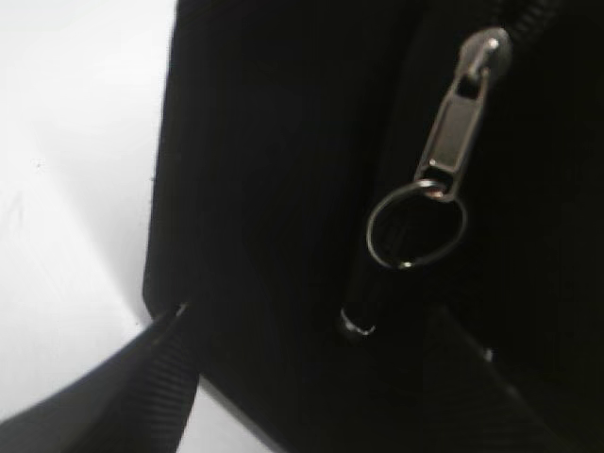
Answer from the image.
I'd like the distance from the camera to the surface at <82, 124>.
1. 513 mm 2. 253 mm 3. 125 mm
2
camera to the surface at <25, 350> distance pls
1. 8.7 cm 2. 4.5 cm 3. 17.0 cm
3
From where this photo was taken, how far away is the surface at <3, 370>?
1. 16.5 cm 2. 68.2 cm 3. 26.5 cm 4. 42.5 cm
1
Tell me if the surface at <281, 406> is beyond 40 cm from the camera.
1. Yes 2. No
2
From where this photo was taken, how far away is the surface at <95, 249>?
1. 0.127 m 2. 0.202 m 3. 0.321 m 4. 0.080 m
2
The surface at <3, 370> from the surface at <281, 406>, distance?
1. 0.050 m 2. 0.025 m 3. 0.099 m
3
